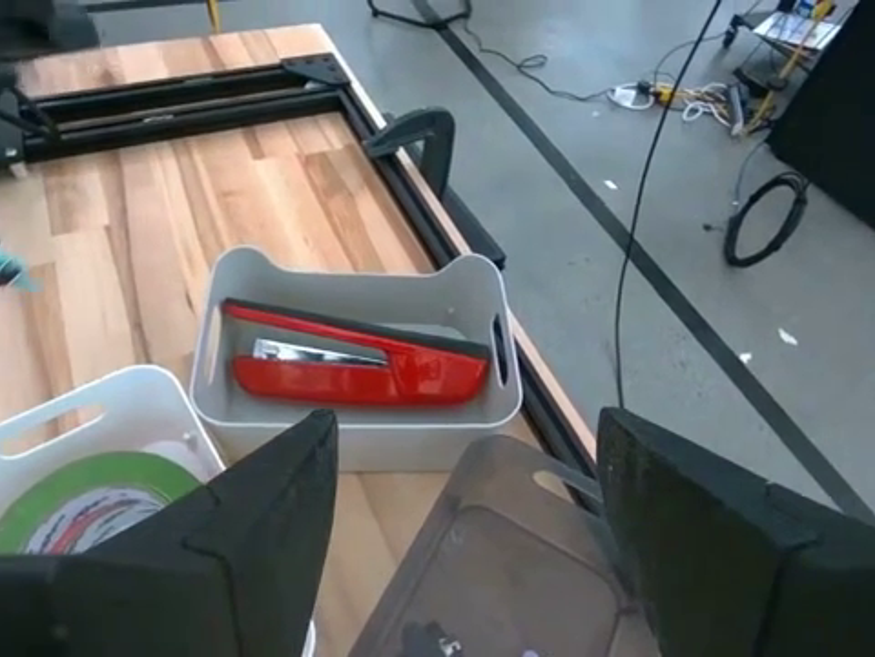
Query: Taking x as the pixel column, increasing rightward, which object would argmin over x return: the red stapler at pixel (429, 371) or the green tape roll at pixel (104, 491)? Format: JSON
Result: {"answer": "the green tape roll"}
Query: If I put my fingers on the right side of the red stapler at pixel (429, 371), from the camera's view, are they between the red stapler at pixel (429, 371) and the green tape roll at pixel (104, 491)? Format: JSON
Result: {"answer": "no"}
